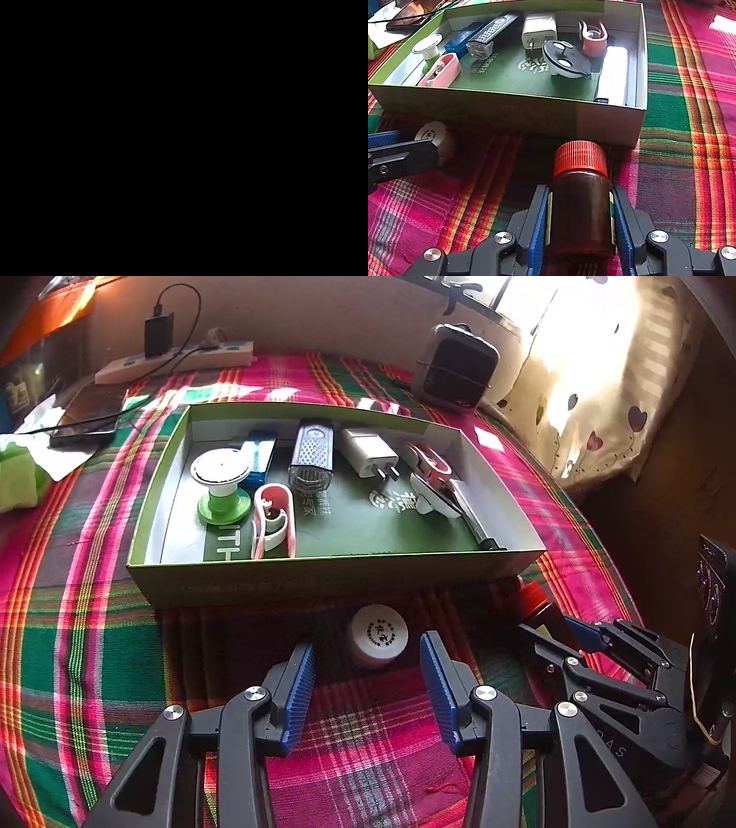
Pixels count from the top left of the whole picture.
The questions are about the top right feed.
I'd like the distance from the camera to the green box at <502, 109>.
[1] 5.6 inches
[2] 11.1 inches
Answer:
1
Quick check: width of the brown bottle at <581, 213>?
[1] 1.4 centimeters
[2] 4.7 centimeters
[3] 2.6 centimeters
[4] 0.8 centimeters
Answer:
3
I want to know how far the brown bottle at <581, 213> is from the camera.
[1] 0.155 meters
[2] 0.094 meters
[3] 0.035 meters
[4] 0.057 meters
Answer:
2
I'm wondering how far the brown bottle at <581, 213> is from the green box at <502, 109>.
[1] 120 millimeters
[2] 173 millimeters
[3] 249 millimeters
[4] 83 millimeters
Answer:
4
